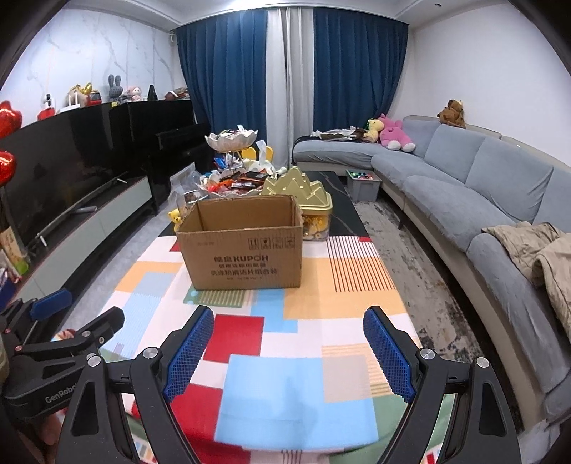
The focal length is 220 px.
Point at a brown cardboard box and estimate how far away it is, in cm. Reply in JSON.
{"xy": [235, 243], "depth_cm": 38.1}
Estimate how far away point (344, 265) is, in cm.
51.9
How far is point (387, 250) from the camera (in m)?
1.224
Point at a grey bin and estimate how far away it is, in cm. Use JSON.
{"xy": [361, 189], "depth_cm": 175.7}
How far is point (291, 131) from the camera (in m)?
2.446
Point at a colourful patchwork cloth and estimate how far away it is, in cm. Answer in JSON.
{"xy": [288, 372], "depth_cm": 30.1}
